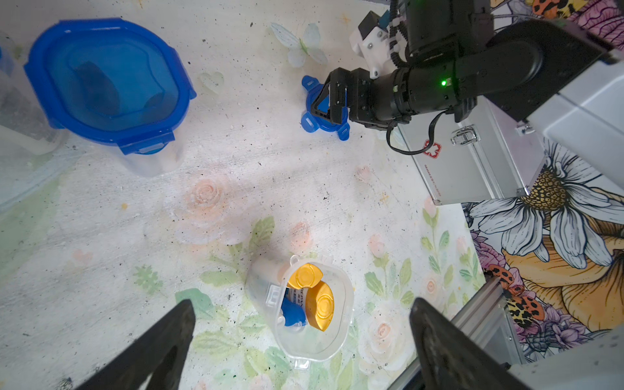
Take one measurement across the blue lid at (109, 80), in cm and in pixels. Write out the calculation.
True span ~ 8.5 cm
Edges: (88, 138), (132, 23)
Span in the image = sqrt((132 - 88)**2 + (138 - 23)**2) = 123 px
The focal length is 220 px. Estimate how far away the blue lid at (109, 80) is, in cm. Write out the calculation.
Distance from the camera = focal length * true span / span in the image = 220 * 8.5 / 123 = 15.2 cm
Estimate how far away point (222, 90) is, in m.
0.330
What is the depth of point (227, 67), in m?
0.339
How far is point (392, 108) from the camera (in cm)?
28.4
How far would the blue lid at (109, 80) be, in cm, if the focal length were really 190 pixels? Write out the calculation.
Distance from the camera = focal length * true span / span in the image = 190 * 8.5 / 123 = 13.1 cm
